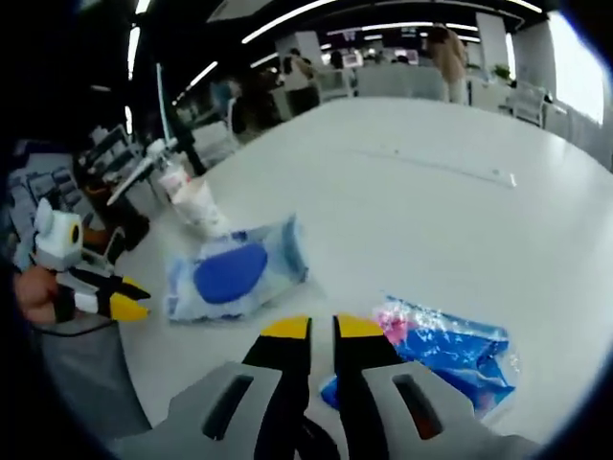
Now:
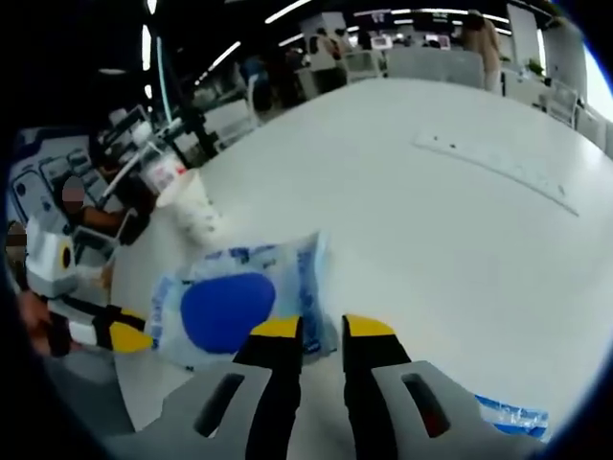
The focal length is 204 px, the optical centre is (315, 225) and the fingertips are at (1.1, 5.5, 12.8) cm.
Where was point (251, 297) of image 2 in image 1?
[249, 262]
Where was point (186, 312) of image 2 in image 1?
[198, 282]
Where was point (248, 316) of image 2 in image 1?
[248, 272]
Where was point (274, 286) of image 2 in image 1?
[266, 252]
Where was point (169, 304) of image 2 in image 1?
[183, 279]
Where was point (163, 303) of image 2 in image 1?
[178, 280]
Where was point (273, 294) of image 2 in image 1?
[266, 256]
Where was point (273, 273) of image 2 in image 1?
[266, 244]
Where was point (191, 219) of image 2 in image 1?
[199, 216]
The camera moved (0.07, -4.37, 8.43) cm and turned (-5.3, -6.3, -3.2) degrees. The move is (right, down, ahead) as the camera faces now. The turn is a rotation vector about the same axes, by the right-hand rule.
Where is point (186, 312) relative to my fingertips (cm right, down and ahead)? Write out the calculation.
Same point in image 1: (198, 282)
Lens distortion: too large to triangulate
Depth by eye: about 15.8 cm
Right of the camera: about -12.7 cm
Down from the camera: about 8.7 cm
From the fingertips = (right, down, depth) - fingertips = (-12.7, 8.7, 15.8) - (1.1, 5.5, 12.8) = (-13.8, 3.2, 3.0) cm
If I closed now, would that point be between the fingertips? no
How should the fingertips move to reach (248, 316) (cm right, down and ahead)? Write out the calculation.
Same point in image 1: (248, 272)
Lens distortion: too large to triangulate
Depth by eye: about 14.2 cm
Right of the camera: about -5.2 cm
Down from the camera: about 7.2 cm
From the fingertips = (right, down, depth) - fingertips = (-5.2, 7.2, 14.2) - (1.1, 5.5, 12.8) = (-6.3, 1.7, 1.4) cm
If I closed now, would that point be between the fingertips? no
